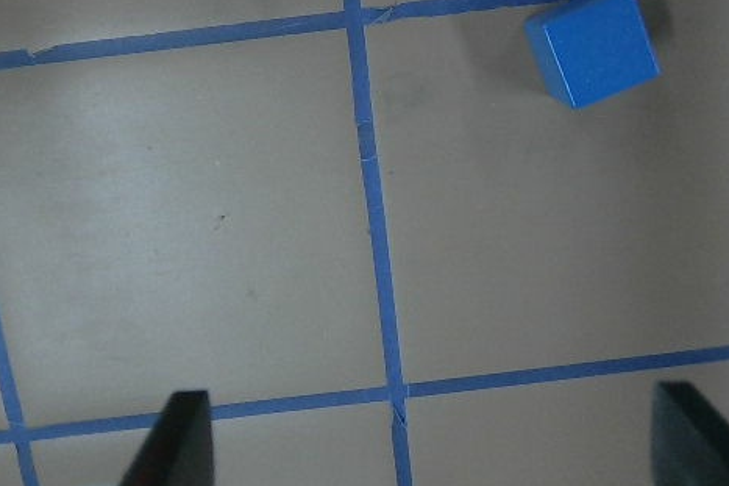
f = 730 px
How far are the tips of the gripper jaws from the blue block at pixel (590, 42)? 262 mm.
